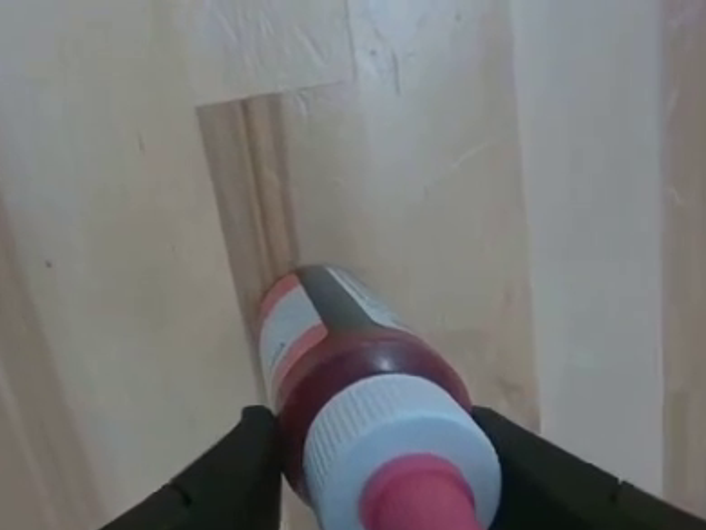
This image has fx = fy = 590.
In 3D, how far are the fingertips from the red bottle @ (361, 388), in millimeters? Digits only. 27
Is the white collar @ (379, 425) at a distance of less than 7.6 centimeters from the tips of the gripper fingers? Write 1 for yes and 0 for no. 1
